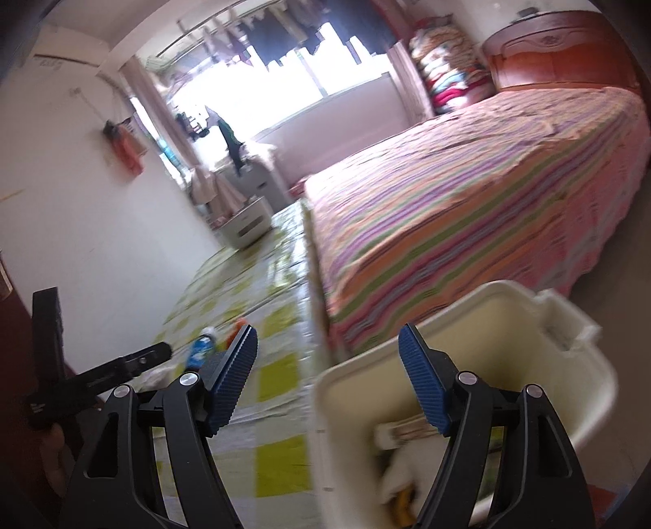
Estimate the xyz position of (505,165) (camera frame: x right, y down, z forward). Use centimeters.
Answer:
(34.4, -19.4, 36.2)

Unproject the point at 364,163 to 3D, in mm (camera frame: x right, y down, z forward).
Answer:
(163, -448, 1021)

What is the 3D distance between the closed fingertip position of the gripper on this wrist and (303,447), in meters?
0.118

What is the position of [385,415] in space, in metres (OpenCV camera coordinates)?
(0.063, 0.160, 0.231)

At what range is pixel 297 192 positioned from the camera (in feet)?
7.864

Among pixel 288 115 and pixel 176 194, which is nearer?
pixel 176 194

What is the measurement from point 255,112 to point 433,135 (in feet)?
7.238

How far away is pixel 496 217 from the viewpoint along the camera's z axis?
1.123 ft

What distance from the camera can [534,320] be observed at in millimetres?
155

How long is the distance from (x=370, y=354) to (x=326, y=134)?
2764 mm

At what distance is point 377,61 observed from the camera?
7.063ft

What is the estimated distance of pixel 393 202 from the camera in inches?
18.46

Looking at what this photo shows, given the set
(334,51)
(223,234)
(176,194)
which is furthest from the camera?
(334,51)

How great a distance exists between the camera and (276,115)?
2361 millimetres

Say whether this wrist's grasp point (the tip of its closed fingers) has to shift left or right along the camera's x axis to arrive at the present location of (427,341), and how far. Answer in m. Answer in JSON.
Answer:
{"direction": "right", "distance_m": 0.089}

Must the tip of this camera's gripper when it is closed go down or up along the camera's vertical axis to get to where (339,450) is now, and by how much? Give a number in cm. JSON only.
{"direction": "down", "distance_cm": 11.7}

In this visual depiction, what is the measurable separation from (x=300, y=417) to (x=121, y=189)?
138.4 centimetres

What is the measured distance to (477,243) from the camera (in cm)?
35.4

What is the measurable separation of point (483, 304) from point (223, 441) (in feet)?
0.970

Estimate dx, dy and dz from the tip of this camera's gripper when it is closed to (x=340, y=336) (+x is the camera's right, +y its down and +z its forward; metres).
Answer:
(0.018, 0.063, 0.218)

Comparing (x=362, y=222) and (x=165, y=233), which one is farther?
(x=165, y=233)

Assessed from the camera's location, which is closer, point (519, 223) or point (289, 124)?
point (519, 223)

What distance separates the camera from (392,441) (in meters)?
0.206

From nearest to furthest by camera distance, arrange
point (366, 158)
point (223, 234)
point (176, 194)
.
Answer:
point (223, 234), point (366, 158), point (176, 194)

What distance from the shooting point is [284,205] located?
2.280 m

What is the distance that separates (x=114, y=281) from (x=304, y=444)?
100.0 centimetres

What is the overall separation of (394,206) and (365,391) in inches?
13.48
